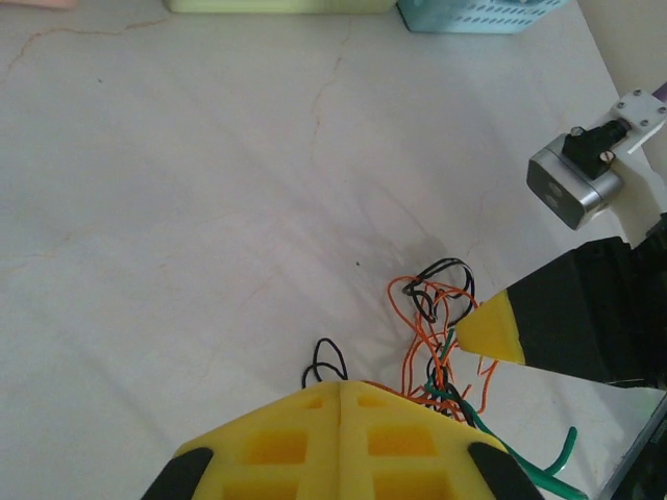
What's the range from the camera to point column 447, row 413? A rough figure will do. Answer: ~26 cm
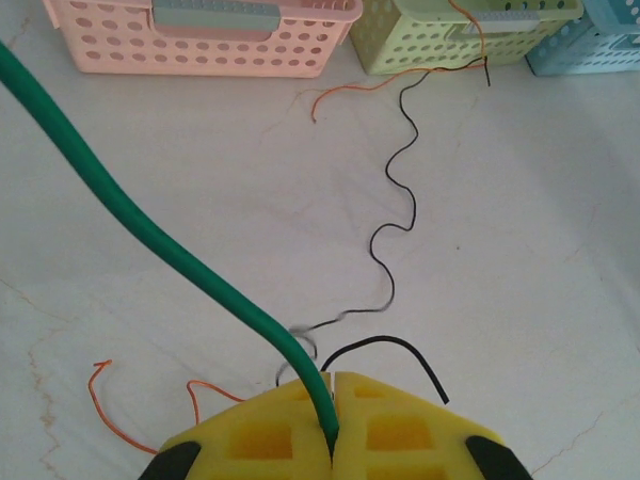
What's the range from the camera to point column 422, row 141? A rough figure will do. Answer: ~38 cm
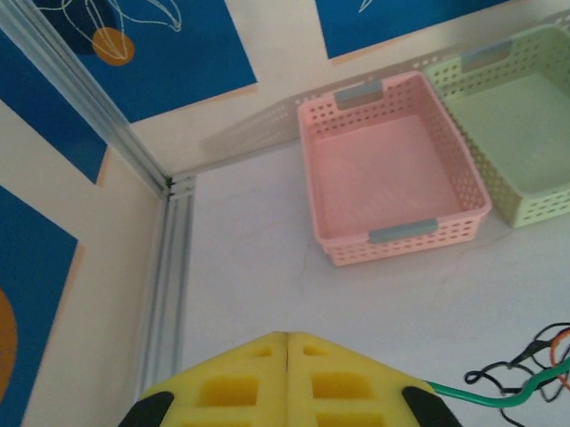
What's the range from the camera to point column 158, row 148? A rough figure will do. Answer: ~72 cm
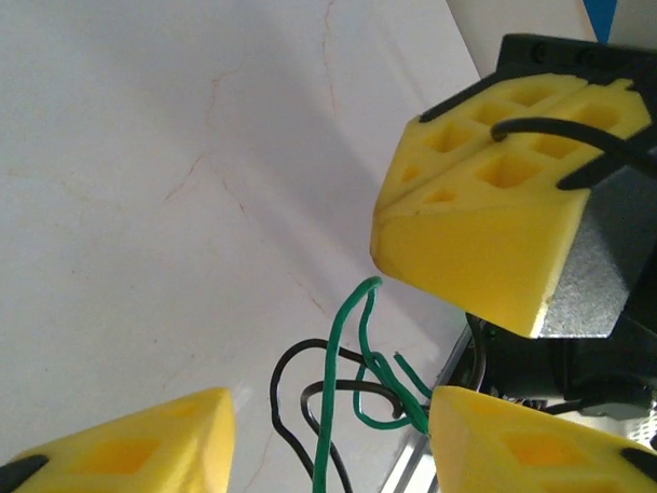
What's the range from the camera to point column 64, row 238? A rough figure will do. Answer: ~17 cm
